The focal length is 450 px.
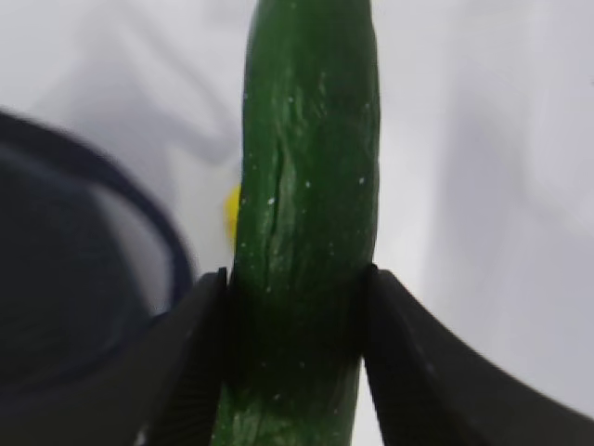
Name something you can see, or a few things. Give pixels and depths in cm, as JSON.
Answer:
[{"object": "cucumber", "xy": [310, 166], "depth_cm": 10.0}]

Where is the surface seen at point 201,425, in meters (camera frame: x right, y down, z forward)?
(-0.019, 0.043, 0.091)

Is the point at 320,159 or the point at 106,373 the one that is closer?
the point at 106,373

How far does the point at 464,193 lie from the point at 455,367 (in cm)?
23.4

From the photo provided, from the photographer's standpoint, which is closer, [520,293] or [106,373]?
[106,373]

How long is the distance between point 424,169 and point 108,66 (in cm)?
24.7

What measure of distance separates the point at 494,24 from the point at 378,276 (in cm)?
26.2

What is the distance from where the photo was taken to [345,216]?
0.103m

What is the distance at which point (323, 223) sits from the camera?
0.101m

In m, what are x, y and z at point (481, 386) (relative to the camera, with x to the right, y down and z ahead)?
(0.028, 0.027, 0.070)

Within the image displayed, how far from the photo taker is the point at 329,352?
106 mm

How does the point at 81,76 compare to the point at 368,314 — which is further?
the point at 81,76

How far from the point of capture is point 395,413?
9.1 cm

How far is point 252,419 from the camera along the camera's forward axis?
107 mm

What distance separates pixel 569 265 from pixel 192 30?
11.86 inches

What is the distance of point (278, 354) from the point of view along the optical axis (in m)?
0.104

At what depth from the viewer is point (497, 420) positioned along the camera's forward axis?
6.0cm

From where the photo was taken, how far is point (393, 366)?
0.091 meters
